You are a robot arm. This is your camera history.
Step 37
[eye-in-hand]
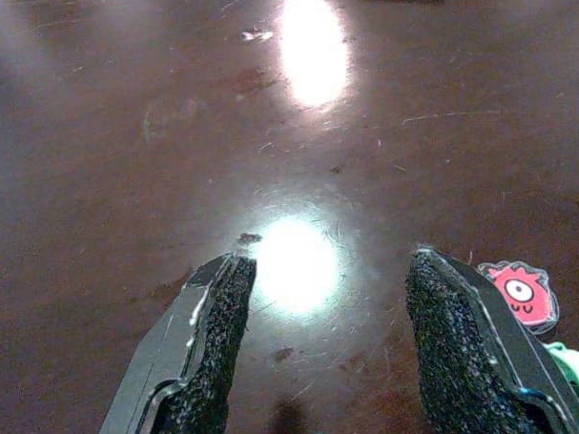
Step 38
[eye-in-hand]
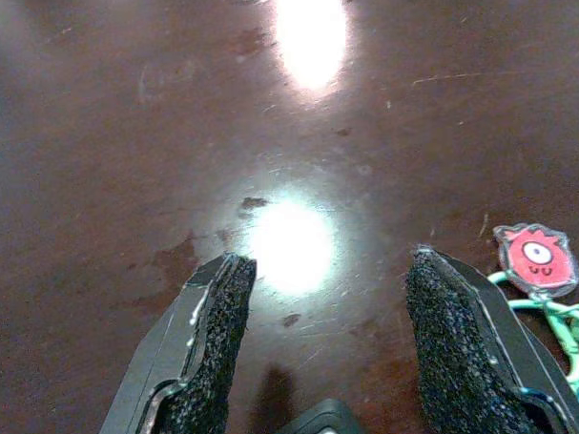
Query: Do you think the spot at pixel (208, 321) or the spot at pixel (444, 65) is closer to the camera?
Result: the spot at pixel (208, 321)
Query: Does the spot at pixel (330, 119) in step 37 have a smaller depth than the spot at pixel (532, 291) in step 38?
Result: no
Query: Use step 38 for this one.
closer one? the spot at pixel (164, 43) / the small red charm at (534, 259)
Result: the small red charm at (534, 259)
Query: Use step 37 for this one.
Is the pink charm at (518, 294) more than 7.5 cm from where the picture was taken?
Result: yes
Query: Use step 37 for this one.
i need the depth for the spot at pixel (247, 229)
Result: approx. 19.3 cm
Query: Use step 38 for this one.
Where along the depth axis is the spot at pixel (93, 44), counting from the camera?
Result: approx. 28.5 cm
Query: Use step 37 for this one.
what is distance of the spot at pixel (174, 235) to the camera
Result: approx. 19.6 cm
